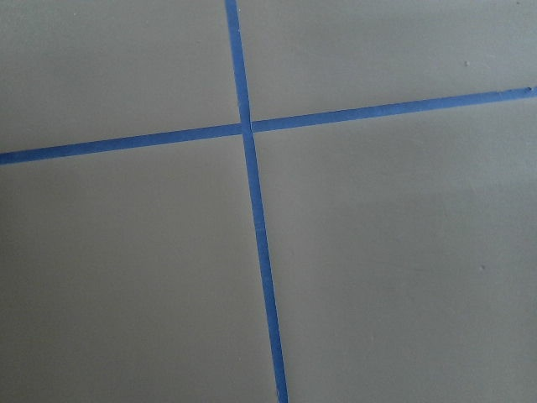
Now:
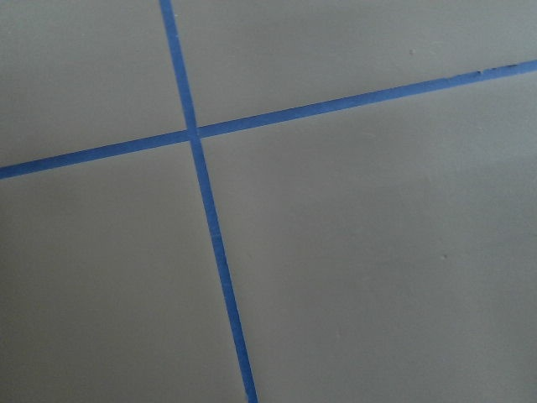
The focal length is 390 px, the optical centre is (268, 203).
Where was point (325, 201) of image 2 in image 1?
[370, 204]
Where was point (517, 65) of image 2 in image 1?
out of view
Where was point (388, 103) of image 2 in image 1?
[439, 112]
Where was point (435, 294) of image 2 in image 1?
[470, 303]
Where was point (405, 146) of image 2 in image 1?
[453, 155]
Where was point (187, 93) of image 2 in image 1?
[244, 87]
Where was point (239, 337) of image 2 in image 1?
[274, 332]
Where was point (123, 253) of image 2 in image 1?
[168, 240]
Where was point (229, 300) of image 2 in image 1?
[268, 295]
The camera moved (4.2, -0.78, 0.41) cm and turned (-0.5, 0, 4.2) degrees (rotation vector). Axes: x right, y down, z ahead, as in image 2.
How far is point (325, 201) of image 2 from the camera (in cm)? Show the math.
Match in image 1: (370, 204)
Lens distortion: small
Corrected for the turn = (370, 204) rotated by (0.5, 0, -4.2) degrees = (370, 193)
Shift in x = 370 - 325 = 45 px
Pixels from centre = 370 - 268 = 102 px
Depth = (focal length × move right - pixels from centre × move ahead) / shift = (390 × 4.2 - 102 × 0.41) / 45 = (1638 - 41.82) / 45 = 1596.18 / 45 = 35.5 cm
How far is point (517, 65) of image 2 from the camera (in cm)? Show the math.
Match in image 1: out of view, so can't triangulate
Depth by eye ≈ 35.7 cm
